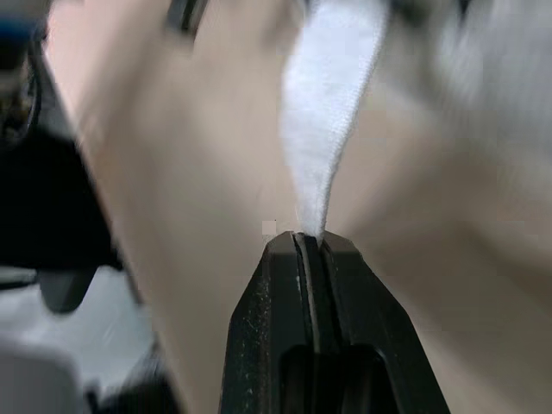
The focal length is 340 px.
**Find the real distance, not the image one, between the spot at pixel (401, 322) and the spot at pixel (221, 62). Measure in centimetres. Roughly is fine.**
19 centimetres

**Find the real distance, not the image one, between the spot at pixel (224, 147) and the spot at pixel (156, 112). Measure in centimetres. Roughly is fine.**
8 centimetres

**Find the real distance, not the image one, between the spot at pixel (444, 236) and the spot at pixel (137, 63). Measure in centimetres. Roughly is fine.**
26 centimetres

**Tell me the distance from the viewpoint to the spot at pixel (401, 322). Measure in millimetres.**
63 millimetres

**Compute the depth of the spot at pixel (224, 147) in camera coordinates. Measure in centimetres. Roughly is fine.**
19 centimetres

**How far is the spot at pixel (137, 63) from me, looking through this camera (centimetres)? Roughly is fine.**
26 centimetres

